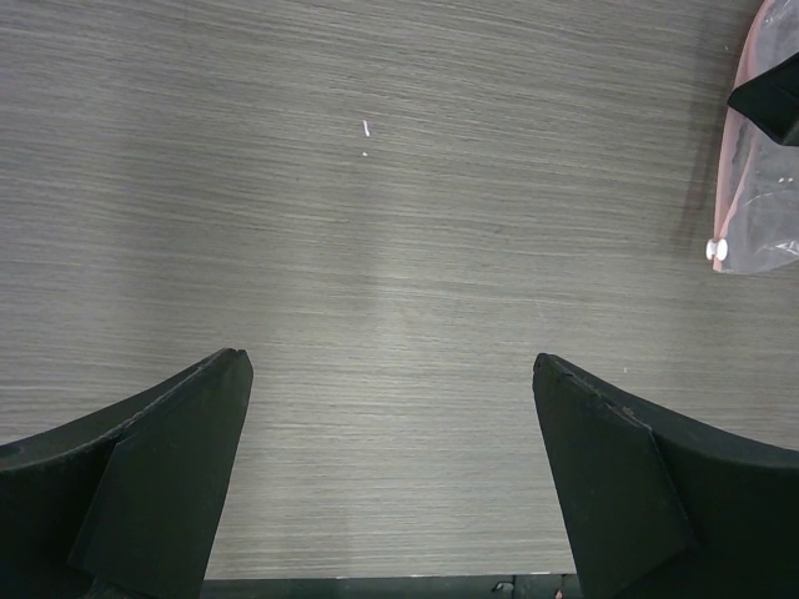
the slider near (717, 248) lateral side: right
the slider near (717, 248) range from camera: 35.2 cm
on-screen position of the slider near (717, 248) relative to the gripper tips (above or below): above
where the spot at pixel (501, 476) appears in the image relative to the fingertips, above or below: below
